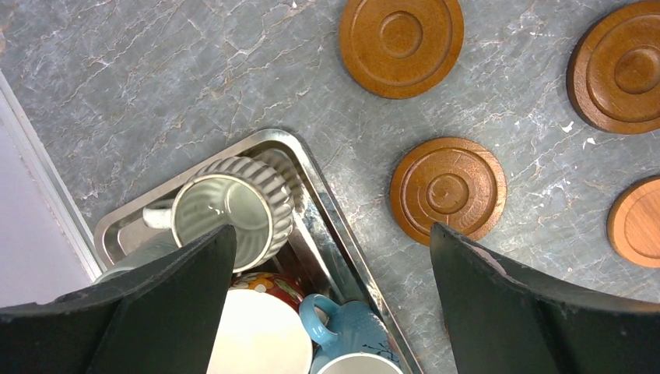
**Question:** Looking at the image, is the square metal tray at pixel <319, 257> situated on the gripper's left or right?
**Answer:** Left

**Question:** What depth would a depth sensor at the camera report for the square metal tray at pixel <319, 257>? Roughly is fine.
**Answer:** Around 0.36 m

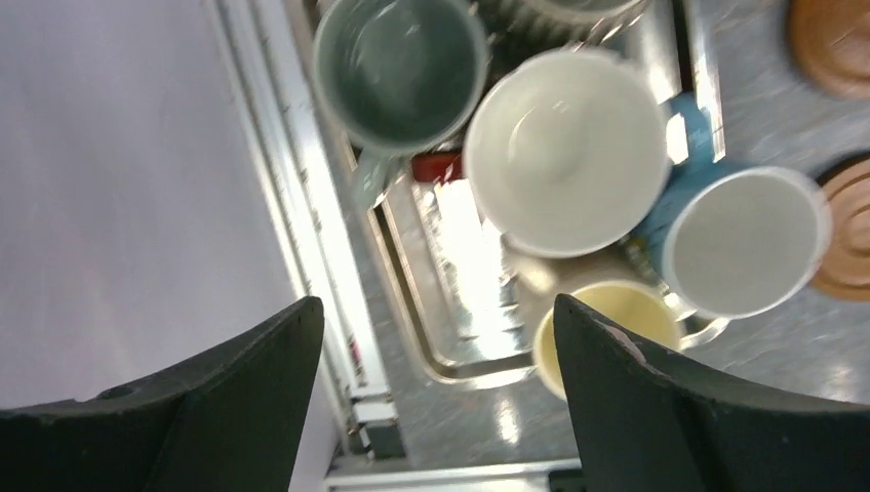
**Question:** Looking at the image, is the grey-green cup at pixel <400, 48> situated on the gripper's left or right?
**Answer:** Left

**Question:** What depth would a depth sensor at the camera report for the handle at pixel <379, 168>? Roughly is fine.
**Answer:** Around 0.26 m

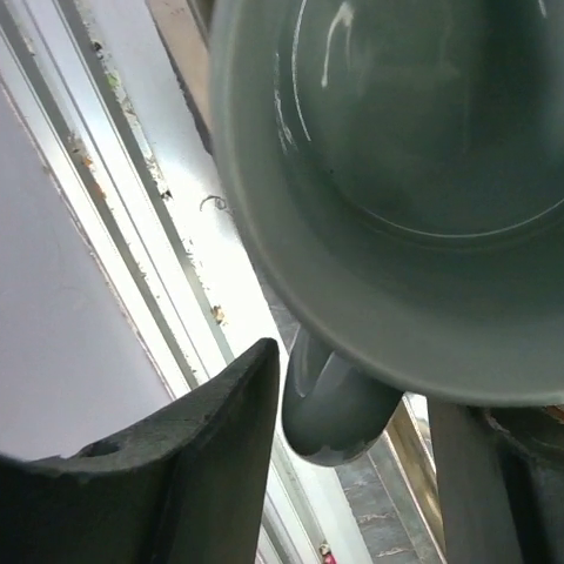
**Question:** Looking at the image, is the grey-green cup at pixel <534, 176> situated on the gripper's left or right?
**Answer:** Right

**Question:** What depth would a depth sensor at the camera report for the handle at pixel <340, 405>? Roughly is fine.
**Answer:** Around 0.10 m

